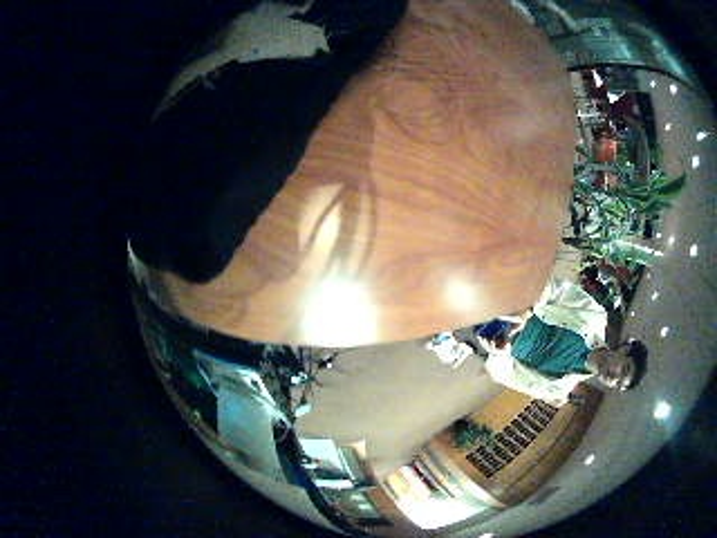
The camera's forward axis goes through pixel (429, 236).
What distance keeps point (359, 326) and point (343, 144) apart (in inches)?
4.84

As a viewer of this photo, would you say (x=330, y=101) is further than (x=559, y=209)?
No

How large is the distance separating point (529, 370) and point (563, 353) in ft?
0.567

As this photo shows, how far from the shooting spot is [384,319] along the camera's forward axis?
0.396 ft

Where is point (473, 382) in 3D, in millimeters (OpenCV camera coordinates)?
(681, 2277, 2065)

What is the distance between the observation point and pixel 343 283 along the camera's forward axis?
9.9 centimetres

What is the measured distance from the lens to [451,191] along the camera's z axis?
0.127m

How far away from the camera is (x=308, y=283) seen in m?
0.087

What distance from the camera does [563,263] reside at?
8.150 ft

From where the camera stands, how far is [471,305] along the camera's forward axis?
0.174m

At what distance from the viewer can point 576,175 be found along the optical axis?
48.3cm

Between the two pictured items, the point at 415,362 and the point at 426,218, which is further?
the point at 415,362

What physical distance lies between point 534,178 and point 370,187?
19.6 cm

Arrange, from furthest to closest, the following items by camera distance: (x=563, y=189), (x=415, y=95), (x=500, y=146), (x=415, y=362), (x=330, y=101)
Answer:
(x=415, y=362)
(x=563, y=189)
(x=500, y=146)
(x=415, y=95)
(x=330, y=101)

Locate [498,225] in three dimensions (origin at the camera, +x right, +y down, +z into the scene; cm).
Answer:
(7.0, -1.2, 16.6)

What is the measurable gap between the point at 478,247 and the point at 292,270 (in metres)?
0.149

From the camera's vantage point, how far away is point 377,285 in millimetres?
112

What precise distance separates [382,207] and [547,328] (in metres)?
0.796

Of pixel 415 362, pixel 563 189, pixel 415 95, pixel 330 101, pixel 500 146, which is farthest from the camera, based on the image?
pixel 415 362

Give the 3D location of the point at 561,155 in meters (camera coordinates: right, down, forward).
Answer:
(0.226, -0.140, 0.226)

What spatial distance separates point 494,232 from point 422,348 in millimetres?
1446

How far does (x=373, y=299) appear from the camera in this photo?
113mm

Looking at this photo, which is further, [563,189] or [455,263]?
[563,189]
